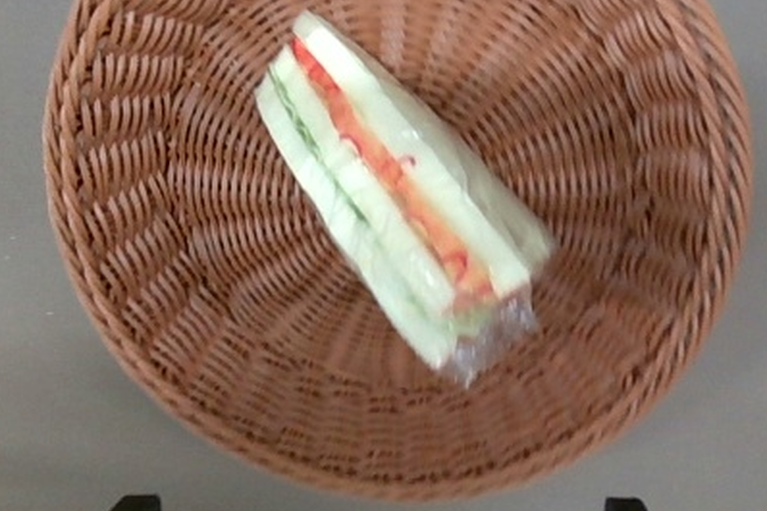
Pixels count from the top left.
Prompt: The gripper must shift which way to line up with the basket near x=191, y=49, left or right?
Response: Left

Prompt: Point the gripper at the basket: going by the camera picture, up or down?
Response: Up

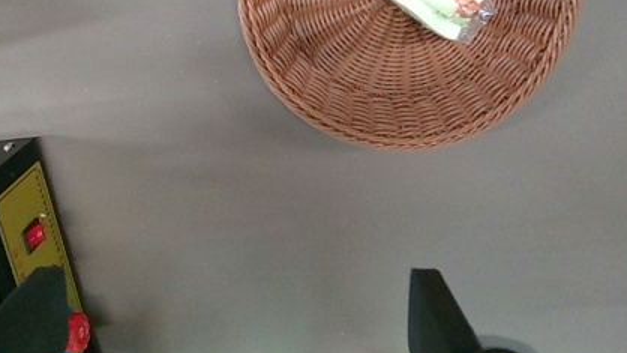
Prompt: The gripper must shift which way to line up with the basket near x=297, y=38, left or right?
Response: Right

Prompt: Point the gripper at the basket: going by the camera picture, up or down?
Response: Up

